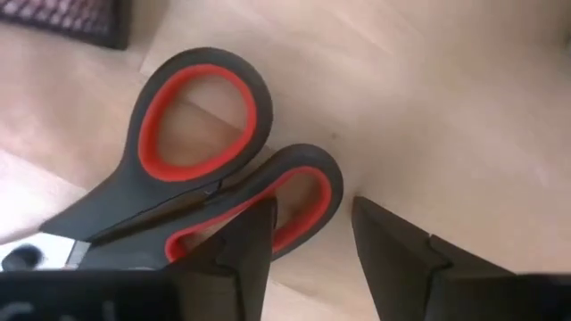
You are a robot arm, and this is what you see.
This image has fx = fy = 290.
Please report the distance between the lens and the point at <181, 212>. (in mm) 95 mm
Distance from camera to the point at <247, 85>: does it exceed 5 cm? yes
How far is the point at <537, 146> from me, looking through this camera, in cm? 9.8 cm
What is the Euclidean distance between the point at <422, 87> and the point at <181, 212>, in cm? 8.7 cm
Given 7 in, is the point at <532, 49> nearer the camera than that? yes
